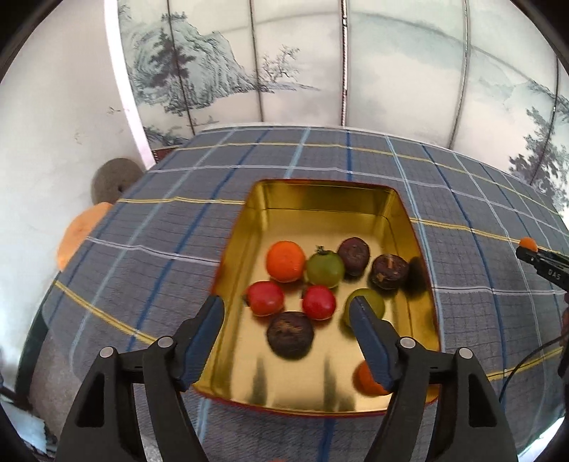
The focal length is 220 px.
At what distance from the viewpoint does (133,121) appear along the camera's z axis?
46.68 inches

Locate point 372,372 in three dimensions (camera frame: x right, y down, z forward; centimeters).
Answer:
(3.6, 5.4, 7.3)

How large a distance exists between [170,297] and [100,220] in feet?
0.943

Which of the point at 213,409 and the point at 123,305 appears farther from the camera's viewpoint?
the point at 123,305

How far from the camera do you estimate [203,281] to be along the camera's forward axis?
224mm

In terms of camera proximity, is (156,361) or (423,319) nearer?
(156,361)

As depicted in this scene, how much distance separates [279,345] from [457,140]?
1.029m

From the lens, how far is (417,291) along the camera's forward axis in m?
0.169

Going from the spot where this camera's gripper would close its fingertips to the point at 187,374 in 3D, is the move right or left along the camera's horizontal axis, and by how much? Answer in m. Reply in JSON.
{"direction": "left", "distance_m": 0.034}

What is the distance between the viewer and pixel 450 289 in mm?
193

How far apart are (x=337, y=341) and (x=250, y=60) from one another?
122.0cm

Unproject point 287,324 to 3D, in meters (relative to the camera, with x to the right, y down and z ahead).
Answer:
(0.002, 0.065, 0.161)

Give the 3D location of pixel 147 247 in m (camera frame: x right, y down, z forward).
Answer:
(-0.193, 0.011, 0.263)

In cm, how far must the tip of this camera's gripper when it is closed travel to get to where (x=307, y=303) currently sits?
5.3

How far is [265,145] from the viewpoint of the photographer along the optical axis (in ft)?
1.478

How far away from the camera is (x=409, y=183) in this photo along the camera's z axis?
33.1 cm

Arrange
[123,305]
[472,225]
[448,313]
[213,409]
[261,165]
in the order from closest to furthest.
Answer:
[213,409], [448,313], [123,305], [472,225], [261,165]

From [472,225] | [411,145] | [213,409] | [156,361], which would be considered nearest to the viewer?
[156,361]

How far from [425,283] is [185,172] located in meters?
0.443

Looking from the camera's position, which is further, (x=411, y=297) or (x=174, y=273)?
(x=174, y=273)

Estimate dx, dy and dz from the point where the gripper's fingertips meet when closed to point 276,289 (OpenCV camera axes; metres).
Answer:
(-0.007, 0.008, 0.057)

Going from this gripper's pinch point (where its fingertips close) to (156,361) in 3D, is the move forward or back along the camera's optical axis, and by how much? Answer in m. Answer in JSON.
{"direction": "back", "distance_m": 0.073}

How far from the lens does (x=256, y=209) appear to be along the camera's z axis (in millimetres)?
270

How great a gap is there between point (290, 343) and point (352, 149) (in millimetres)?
411

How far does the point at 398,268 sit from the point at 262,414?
17.9cm

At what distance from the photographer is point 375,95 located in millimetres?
668

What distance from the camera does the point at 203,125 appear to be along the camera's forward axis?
3.863 feet
